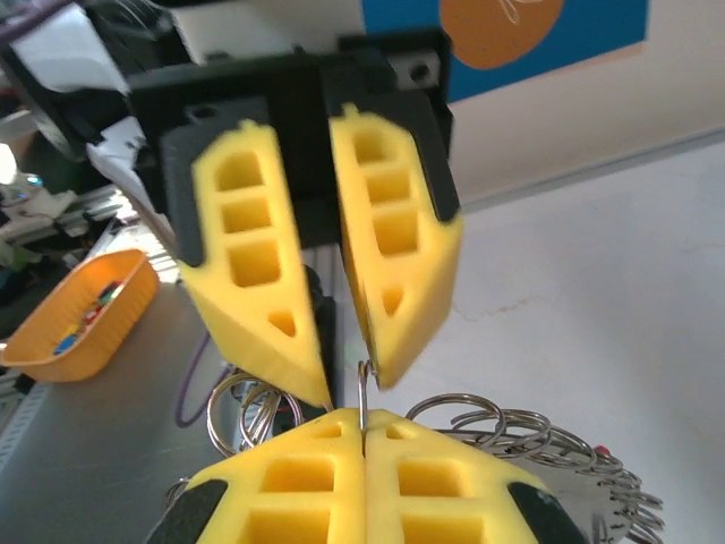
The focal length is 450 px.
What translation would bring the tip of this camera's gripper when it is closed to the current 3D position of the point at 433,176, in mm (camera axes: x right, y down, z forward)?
(16, -56, 10)

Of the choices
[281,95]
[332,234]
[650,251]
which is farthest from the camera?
[650,251]

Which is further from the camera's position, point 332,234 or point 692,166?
point 692,166

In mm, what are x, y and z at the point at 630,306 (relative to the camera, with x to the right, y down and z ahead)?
(280, 36, 458)

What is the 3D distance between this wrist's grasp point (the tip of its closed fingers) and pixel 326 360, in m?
0.443

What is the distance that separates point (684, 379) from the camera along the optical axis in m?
0.387

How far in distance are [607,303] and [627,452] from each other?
6.54 inches

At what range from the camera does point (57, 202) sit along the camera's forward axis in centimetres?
116.8

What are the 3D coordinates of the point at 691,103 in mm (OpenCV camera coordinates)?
(508, -258, 676)

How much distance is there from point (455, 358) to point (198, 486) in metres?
0.440

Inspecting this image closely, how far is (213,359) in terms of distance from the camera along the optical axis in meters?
0.592

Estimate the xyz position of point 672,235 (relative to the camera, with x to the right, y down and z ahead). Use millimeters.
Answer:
(362, -43, 511)

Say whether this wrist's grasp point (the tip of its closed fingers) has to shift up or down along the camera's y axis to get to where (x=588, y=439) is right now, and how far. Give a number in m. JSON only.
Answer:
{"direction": "down", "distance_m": 0.108}

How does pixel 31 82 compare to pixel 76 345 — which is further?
pixel 76 345

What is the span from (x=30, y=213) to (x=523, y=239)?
119.6 centimetres

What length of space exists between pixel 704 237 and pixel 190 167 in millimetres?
576

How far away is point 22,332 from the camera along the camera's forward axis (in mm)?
677

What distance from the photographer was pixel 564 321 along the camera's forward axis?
0.470 meters

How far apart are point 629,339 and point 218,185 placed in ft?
1.476

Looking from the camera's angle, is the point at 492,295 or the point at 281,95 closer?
the point at 281,95

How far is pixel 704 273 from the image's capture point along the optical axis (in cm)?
45.9

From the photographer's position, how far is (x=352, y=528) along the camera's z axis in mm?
54

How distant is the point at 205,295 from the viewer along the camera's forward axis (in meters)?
0.091

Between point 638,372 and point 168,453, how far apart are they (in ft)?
1.626

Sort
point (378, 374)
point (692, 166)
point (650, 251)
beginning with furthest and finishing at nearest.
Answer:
point (692, 166)
point (650, 251)
point (378, 374)

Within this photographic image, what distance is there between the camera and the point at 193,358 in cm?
60.5

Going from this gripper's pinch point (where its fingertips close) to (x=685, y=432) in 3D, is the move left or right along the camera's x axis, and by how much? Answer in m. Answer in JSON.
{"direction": "right", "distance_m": 0.262}
